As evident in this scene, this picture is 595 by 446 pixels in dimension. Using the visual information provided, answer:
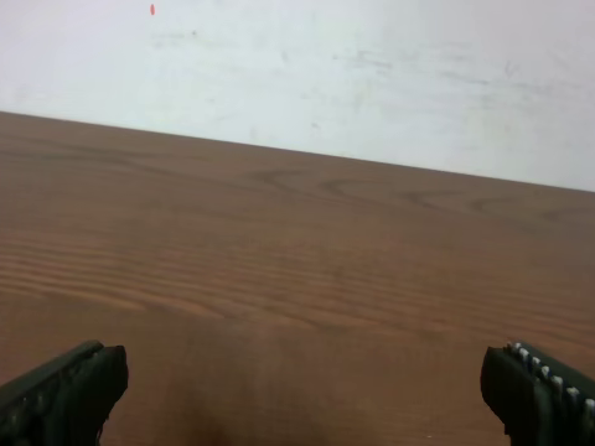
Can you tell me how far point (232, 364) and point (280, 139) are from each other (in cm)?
38.1

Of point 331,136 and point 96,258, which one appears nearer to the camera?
point 96,258

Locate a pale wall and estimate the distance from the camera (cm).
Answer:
(403, 74), 53.6 cm

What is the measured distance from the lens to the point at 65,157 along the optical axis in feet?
1.645

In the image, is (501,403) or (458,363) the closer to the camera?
(501,403)

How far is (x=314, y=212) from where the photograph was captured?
0.470m

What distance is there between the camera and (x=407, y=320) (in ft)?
1.127

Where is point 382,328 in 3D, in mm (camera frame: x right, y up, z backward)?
(70, -88, -332)

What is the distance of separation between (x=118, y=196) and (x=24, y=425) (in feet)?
1.355

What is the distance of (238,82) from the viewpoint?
54.9cm

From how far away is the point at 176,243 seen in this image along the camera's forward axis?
15.33 inches

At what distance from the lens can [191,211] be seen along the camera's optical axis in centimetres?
44.0

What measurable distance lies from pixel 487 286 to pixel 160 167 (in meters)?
0.403

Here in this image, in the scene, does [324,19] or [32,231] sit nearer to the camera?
[32,231]

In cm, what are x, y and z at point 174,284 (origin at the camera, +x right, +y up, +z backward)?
(-10.5, -5.2, -34.4)

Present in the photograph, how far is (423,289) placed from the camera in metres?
0.379

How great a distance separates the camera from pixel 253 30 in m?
0.513

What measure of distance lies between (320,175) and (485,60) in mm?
264
